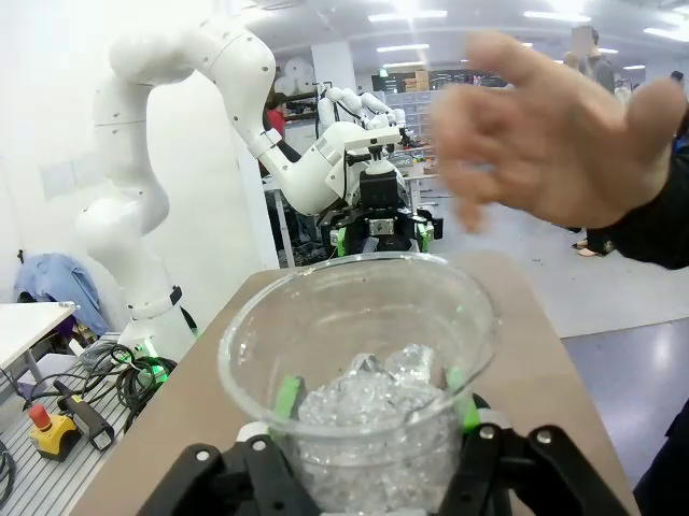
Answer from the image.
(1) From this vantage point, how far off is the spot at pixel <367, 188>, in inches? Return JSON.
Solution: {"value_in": 19.4}
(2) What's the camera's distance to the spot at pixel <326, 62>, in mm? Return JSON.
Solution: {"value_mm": 5348}
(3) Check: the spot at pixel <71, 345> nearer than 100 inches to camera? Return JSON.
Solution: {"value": true}
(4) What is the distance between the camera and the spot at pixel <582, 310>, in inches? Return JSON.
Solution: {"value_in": 80.4}
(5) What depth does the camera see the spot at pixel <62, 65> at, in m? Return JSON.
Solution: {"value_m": 1.470}
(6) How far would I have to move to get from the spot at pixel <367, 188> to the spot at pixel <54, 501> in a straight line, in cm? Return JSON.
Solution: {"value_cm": 71.0}
